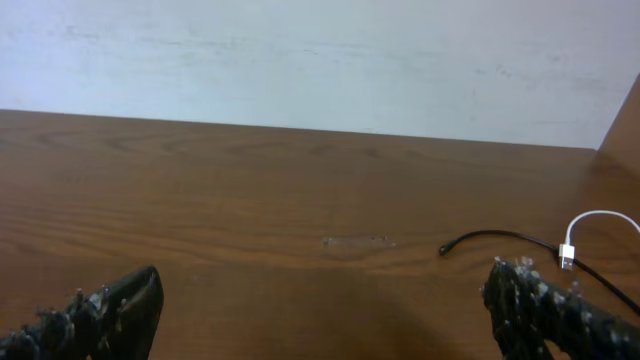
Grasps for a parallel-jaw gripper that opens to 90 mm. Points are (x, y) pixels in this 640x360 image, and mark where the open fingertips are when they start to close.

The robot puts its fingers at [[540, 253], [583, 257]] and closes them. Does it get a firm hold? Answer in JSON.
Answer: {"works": true}

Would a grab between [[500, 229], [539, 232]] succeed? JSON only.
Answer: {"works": false, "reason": "misses"}

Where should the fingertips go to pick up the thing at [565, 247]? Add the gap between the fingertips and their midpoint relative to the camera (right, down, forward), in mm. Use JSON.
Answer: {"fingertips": [[544, 251], [580, 257]], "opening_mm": 37, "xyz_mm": [274, 85, 360]}

